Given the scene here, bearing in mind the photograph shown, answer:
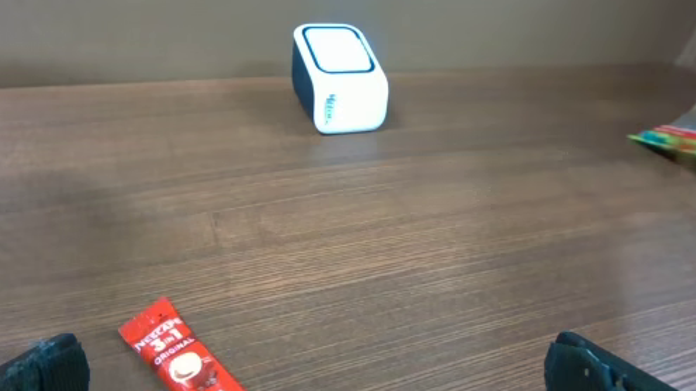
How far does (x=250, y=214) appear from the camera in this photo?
15.20 inches

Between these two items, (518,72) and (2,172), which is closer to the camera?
(2,172)

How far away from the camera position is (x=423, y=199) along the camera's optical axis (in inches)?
17.28

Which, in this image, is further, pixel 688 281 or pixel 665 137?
pixel 665 137

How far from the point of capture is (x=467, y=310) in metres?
0.334

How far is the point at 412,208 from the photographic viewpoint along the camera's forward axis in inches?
16.68

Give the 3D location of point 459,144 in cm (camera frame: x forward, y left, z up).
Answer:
(54.0, -12.8, 6.0)

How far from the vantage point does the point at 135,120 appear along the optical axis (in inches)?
19.06

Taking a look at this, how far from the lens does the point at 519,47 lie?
2.535 ft

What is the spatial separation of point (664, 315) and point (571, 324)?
0.081m

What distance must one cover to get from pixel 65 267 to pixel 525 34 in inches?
28.94

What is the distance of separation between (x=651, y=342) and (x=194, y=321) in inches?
12.57

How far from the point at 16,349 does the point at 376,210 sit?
283 mm

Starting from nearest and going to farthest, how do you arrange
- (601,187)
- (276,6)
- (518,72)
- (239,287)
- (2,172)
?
1. (239,287)
2. (2,172)
3. (601,187)
4. (276,6)
5. (518,72)

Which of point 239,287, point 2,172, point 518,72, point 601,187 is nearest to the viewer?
point 239,287

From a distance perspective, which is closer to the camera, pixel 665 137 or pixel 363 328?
pixel 363 328

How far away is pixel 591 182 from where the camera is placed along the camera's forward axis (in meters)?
0.507

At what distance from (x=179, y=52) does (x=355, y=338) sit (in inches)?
17.42

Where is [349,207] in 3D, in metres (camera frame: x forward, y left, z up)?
(0.412, -0.001, -0.011)

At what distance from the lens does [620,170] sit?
0.538 meters

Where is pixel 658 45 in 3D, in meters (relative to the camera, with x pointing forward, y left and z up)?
(0.900, -0.593, 0.287)

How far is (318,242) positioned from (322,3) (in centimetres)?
37.4

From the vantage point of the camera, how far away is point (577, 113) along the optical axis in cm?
66.2
